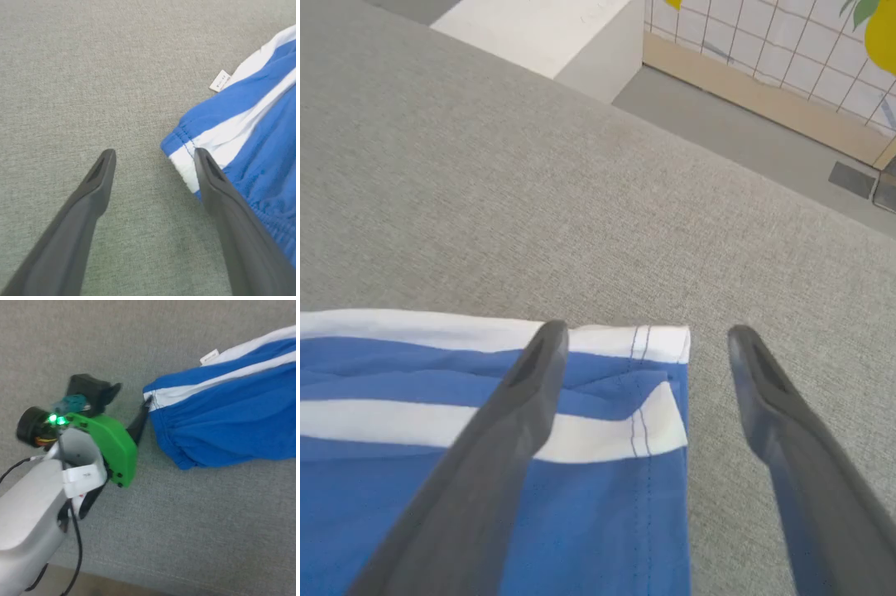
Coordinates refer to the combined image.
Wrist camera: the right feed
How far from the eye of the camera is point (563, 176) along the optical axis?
0.217m

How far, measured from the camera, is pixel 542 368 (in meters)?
0.093

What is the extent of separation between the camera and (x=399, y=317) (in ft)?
0.576

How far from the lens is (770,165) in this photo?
0.653 metres

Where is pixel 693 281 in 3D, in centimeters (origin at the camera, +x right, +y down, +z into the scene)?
(4.6, -0.8, 19.0)

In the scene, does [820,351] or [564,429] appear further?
[820,351]

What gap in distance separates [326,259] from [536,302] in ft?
0.327

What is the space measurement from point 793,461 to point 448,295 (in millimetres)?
158

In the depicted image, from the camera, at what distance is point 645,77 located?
0.743 meters

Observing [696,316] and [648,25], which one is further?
[648,25]

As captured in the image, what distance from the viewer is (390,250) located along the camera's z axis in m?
0.198

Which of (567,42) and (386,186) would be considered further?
(567,42)

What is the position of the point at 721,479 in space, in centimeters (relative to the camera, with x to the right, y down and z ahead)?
(4.8, 7.0, 15.4)

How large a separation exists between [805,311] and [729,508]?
0.305 feet

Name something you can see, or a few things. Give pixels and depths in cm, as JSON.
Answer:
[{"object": "lemon-print grid panel", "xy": [849, 58], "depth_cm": 52.7}, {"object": "garment", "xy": [311, 462], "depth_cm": 14.9}, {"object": "white block", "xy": [549, 33], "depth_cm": 58.4}]

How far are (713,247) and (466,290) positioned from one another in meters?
0.118

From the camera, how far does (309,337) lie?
0.171 metres

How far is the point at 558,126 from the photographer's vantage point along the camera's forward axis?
23.3 cm
